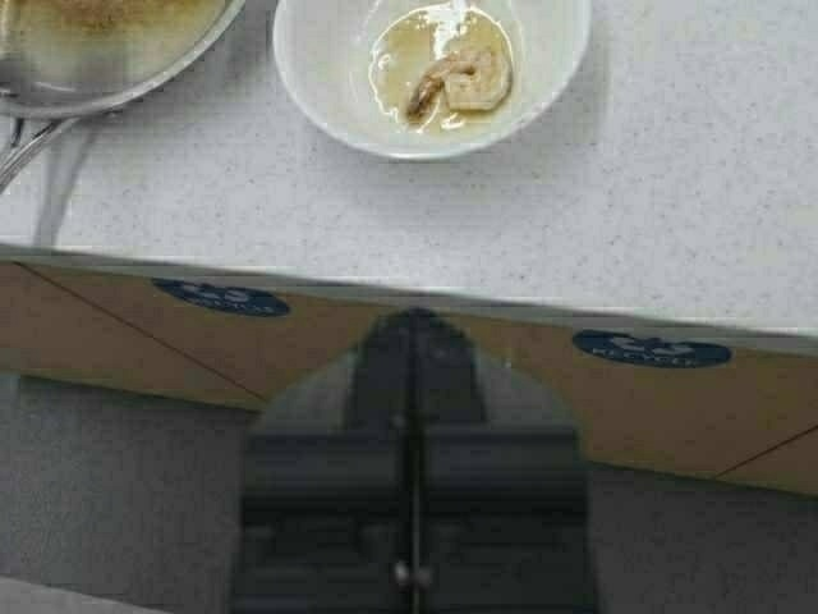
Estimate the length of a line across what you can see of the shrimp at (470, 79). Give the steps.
Actual span ≈ 4.8 cm
Edge pixels: (417, 87), (512, 74)
Span in pixels = √((512 − 417)² + (87 − 74)²) = 96 px
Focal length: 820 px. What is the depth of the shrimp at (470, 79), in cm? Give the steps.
Depth = focal length × actual span / span in pixels = 820 × 4.8 / 96 = 41.0 cm
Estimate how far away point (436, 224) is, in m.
0.40
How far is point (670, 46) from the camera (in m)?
0.41
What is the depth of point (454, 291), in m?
0.40
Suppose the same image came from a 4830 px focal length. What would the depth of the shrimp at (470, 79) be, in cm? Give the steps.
Depth = focal length × actual span / span in pixels = 4830 × 4.8 / 96 = 241.5 cm
